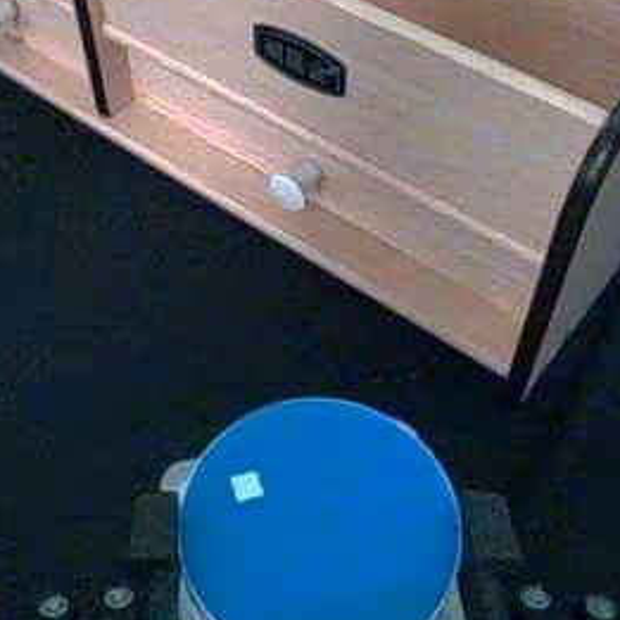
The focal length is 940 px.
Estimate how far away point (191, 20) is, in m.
0.265
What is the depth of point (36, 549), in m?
0.231
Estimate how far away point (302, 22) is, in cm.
23.5
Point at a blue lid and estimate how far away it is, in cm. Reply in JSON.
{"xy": [321, 521], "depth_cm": 15.0}
